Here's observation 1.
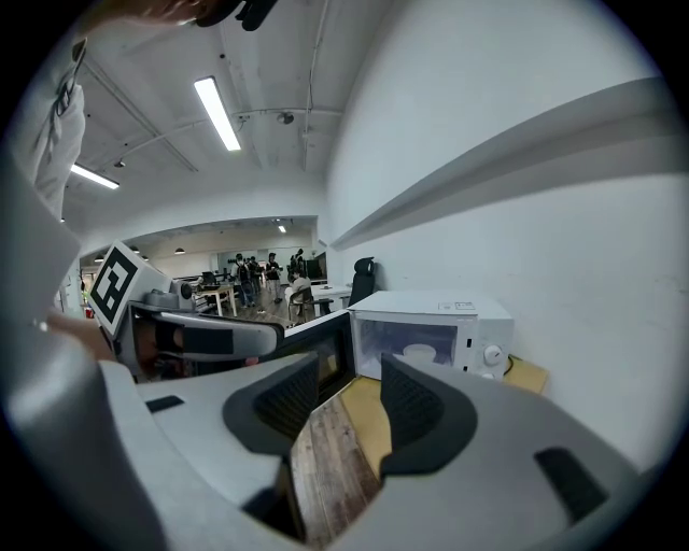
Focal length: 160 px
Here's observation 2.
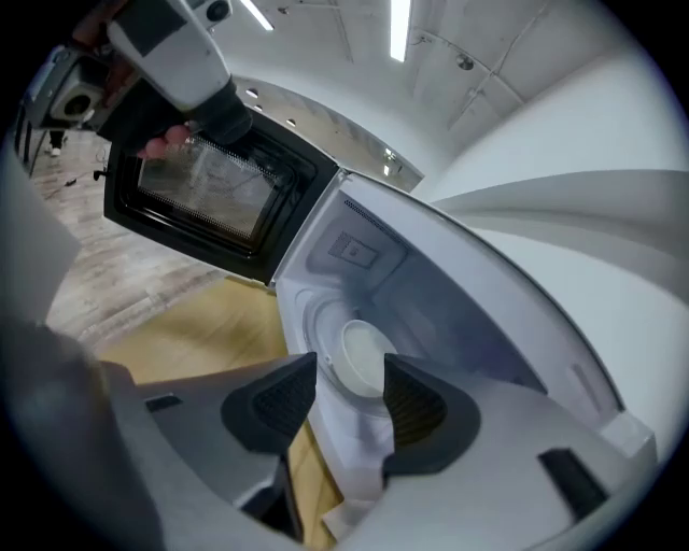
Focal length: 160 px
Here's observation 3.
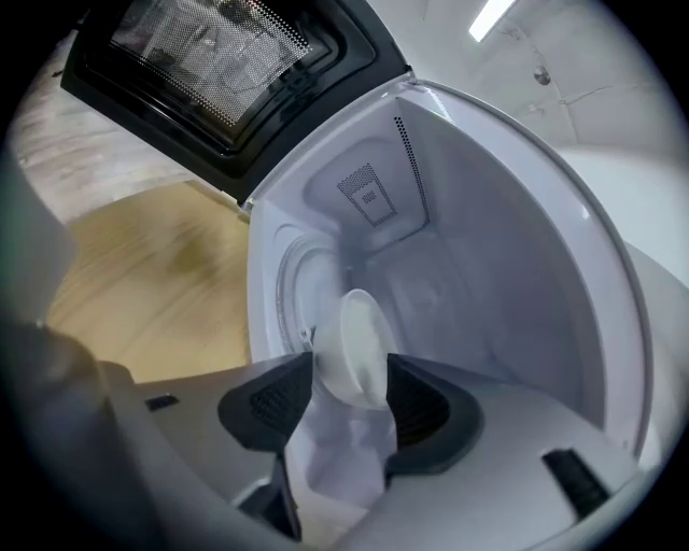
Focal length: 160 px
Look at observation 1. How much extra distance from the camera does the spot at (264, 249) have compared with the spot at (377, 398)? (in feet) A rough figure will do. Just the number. 13
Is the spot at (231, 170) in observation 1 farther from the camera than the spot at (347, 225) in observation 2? yep
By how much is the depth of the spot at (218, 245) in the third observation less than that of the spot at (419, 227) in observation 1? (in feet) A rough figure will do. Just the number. 3
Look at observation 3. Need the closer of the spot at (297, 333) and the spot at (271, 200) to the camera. spot at (297, 333)
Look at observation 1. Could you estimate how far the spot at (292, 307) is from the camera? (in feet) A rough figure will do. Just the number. 12
